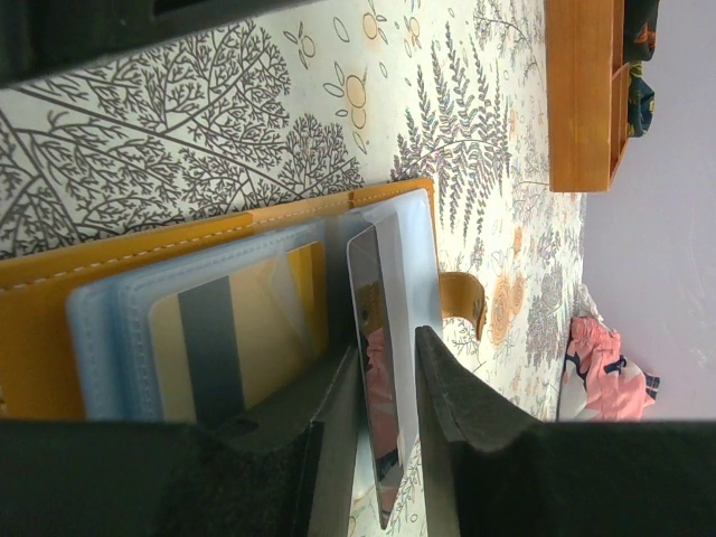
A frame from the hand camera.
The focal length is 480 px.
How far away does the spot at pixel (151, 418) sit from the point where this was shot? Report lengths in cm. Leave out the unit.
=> 8.5
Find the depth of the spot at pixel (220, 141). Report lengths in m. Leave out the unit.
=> 0.110
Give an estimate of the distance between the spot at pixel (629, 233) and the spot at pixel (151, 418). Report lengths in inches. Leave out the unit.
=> 26.0
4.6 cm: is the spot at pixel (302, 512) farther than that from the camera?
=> yes
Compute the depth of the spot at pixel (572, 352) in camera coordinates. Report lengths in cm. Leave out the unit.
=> 54.3
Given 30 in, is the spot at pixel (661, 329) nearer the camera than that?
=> yes
